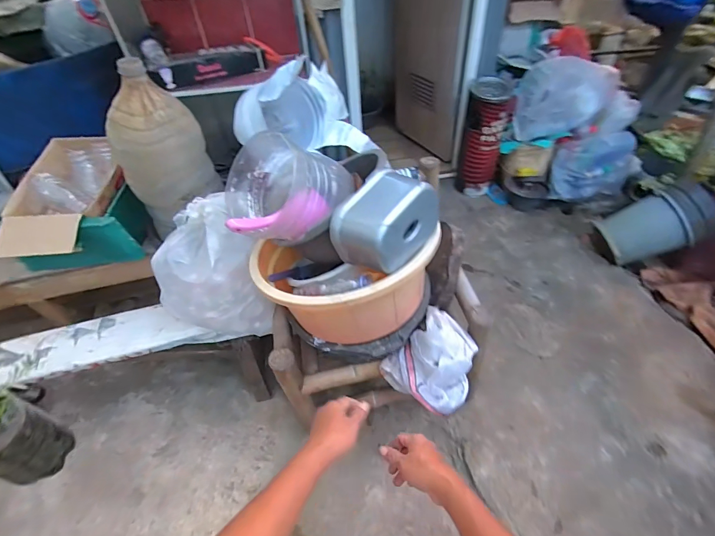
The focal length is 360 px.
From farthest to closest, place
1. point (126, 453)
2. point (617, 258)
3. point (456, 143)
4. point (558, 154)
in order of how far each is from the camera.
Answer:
point (456, 143) > point (558, 154) > point (617, 258) > point (126, 453)

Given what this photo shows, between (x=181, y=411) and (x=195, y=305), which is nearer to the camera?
(x=195, y=305)

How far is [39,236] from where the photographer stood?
108.3 cm

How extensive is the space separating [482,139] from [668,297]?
1.211m

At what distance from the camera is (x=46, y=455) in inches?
15.62

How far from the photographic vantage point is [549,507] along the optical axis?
3.656 feet

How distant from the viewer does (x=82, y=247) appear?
1.151 meters

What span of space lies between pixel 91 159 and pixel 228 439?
3.514 ft

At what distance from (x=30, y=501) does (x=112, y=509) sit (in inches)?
12.09

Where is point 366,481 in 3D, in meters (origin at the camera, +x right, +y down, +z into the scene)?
(0.032, 0.740, 1.242)

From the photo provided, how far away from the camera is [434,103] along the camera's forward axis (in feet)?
7.537

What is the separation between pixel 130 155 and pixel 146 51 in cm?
62.5

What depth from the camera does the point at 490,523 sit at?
0.374 m

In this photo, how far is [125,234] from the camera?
114.3 centimetres

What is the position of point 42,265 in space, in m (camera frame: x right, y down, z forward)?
(-1.079, -0.007, 1.249)

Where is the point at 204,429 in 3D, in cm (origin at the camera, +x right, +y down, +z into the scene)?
(-57.5, 60.7, 136.4)

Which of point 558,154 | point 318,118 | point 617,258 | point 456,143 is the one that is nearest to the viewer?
point 318,118

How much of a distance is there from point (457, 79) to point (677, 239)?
138.7cm

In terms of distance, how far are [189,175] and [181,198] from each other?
0.077m

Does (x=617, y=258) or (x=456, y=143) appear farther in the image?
(x=456, y=143)

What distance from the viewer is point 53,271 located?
1.246 m

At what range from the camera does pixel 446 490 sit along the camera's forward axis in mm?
425

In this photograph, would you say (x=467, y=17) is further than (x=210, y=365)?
Yes
